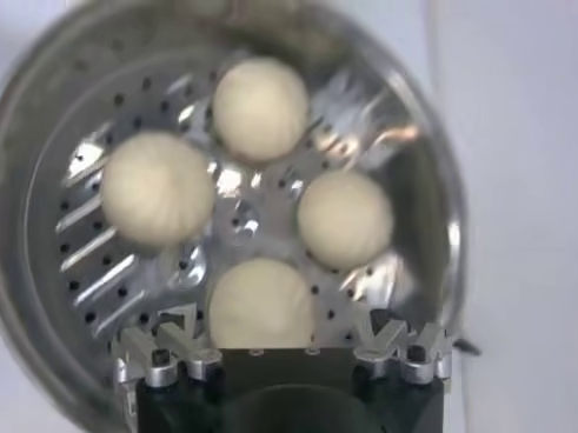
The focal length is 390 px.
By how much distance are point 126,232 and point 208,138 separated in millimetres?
99

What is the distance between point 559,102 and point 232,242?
2.012ft

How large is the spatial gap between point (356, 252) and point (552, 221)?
449 millimetres

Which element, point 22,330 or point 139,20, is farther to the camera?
point 139,20

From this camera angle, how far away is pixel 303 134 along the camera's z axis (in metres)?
0.325

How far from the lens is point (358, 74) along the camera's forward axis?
0.995ft

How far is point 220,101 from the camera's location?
279 millimetres

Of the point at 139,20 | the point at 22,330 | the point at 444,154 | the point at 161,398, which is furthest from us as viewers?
the point at 444,154

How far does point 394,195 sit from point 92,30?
0.792 ft

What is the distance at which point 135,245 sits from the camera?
25.8 cm

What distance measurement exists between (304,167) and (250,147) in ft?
0.180

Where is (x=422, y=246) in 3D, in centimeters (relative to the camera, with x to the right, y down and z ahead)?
(10.0, 2.3, 30.3)

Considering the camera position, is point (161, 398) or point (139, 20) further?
point (139, 20)

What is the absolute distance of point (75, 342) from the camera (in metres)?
0.225

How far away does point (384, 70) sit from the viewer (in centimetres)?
29.3

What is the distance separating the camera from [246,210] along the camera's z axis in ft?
0.964

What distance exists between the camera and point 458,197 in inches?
11.46

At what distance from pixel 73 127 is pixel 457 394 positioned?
19.96 inches

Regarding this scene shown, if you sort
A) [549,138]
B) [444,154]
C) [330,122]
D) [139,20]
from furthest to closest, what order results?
[549,138] > [330,122] > [444,154] > [139,20]

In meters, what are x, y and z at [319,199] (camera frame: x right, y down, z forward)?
(0.023, -0.013, 0.297)

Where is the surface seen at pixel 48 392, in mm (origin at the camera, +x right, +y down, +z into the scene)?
(-114, 84, 173)

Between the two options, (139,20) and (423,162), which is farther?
(423,162)

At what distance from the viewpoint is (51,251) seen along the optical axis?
236mm
